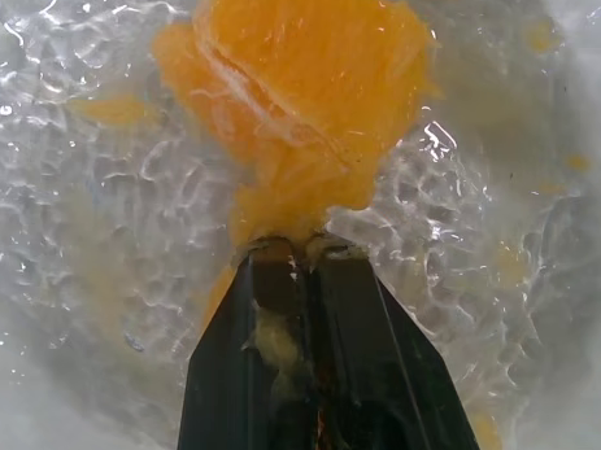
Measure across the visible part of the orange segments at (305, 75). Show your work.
True span ≈ 4.3 cm
Opposite edges: (202, 122), (424, 23)
Span in pixels = √((424 − 202)² + (122 − 23)²) = 243 px
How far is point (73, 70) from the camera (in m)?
0.108
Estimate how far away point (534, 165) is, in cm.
9.7
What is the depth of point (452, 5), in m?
0.092
